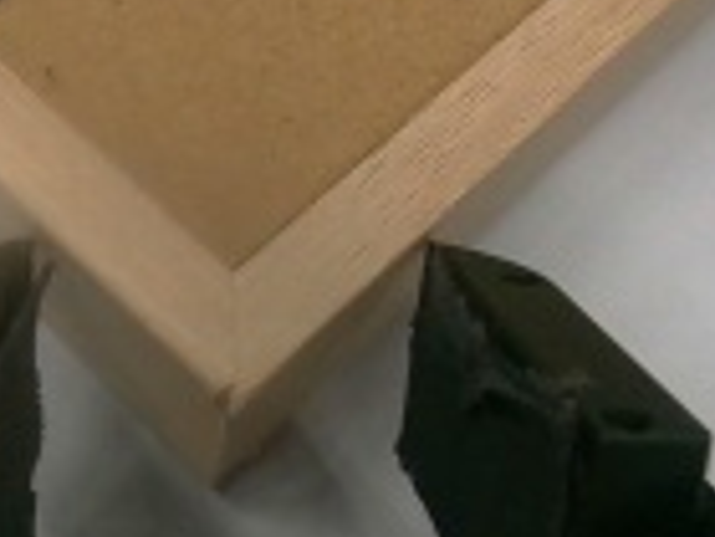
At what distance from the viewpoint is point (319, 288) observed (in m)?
0.092

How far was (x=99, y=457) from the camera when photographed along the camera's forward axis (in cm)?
11.6

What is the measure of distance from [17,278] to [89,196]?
10 mm

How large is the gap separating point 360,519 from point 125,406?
0.028 metres

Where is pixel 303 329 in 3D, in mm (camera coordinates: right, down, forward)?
(-5, 5, 90)

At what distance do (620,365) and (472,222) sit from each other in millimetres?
35

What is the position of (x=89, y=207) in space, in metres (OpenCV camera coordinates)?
(-0.022, -0.005, 0.089)

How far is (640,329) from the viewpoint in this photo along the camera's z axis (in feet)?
0.449

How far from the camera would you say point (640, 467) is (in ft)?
0.229

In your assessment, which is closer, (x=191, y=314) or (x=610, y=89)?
(x=191, y=314)

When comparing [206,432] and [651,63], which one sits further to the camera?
[651,63]

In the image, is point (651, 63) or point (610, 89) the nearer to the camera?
point (610, 89)

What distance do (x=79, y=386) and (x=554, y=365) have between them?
0.061 metres

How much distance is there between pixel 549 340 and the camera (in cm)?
8.0

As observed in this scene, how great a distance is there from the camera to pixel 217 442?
3.64 inches

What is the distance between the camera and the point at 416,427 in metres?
0.094

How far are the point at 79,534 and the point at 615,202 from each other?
0.250 ft

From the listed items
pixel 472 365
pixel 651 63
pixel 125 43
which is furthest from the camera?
pixel 651 63

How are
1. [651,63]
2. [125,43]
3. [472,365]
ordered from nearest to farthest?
[472,365] < [125,43] < [651,63]

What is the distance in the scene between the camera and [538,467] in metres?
0.073

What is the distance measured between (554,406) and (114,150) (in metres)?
0.054

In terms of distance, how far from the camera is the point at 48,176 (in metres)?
0.090

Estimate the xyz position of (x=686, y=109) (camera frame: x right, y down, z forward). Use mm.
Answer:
(40, -20, 154)
